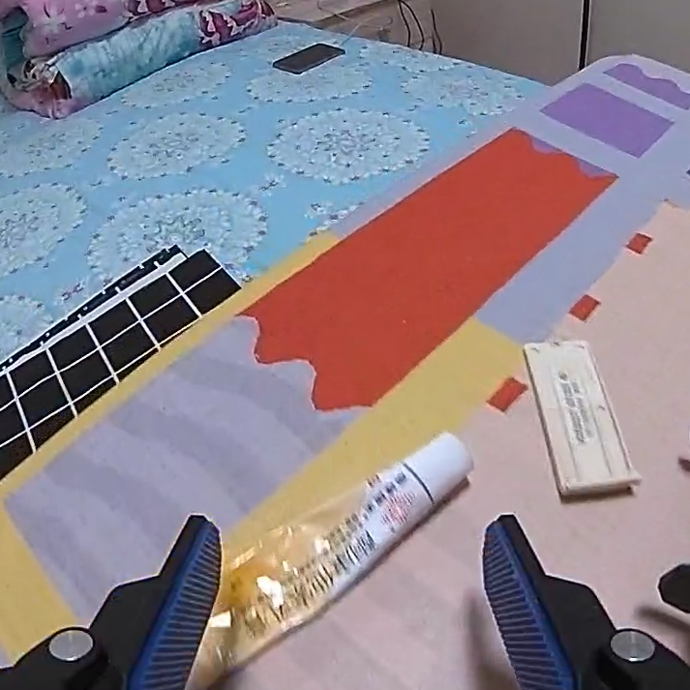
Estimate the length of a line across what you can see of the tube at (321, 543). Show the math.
Actual size ≈ 2.0 cm
Edges: (302, 517), (352, 585)
Apparent size = √((352 - 302)² + (585 - 517)²) = 84 px
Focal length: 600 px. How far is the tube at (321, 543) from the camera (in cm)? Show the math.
Depth = focal length × actual size / apparent size = 600 × 2.0 / 84 = 14.3 cm
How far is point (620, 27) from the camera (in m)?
1.220
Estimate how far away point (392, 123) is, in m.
0.780
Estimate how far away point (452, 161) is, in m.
0.235
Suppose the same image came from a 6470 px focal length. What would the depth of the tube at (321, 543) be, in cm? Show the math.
Depth = focal length × actual size / apparent size = 6470 × 2.0 / 84 = 154.0 cm
